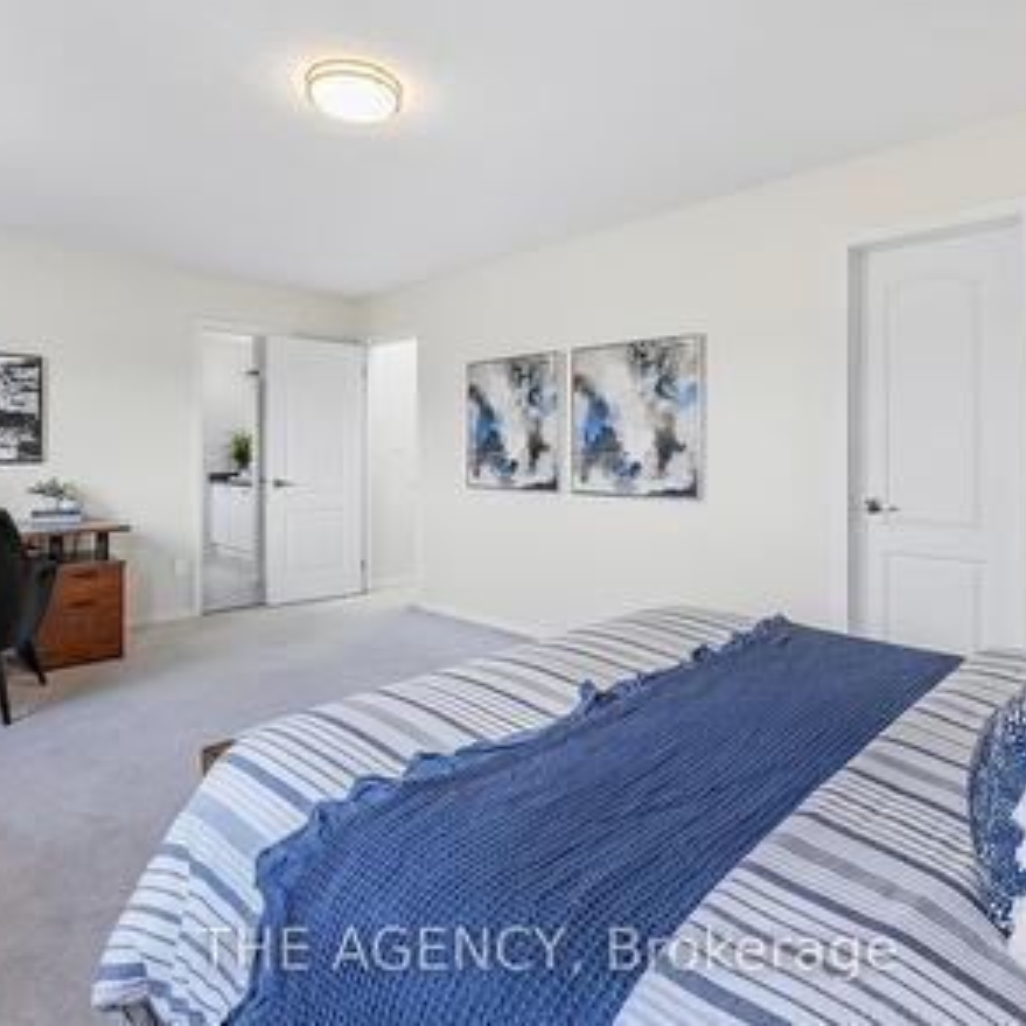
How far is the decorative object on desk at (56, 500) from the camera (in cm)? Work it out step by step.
Edge pixels: (29, 504), (84, 504)
True size ~ 30.6 cm
Size in the image = 84 - 29 = 55 px
Focal length ~ 740 px
Distance from the camera = focal length * true size / size in the image = 740 * 30.6 / 55 = 411.7 cm
